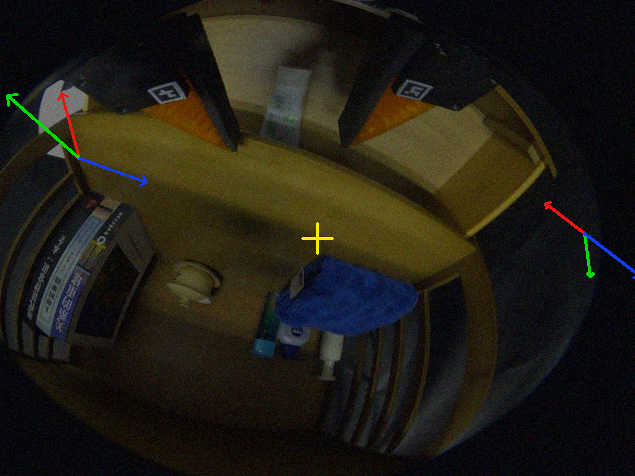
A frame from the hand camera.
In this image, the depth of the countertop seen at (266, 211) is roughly 21.2 cm.
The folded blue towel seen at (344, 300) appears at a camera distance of 26.0 cm.
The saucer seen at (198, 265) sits 31.4 cm from the camera.
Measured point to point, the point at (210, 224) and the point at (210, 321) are 24.8 cm apart.
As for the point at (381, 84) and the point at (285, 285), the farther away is the point at (285, 285).
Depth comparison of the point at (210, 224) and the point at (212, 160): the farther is the point at (210, 224).
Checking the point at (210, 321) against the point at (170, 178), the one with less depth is the point at (170, 178).
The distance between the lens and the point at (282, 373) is 35.1 cm.
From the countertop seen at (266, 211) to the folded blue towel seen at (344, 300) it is 15.6 cm.
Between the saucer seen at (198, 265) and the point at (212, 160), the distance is 22.8 cm.
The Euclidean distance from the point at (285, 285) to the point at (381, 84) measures 35.3 cm.
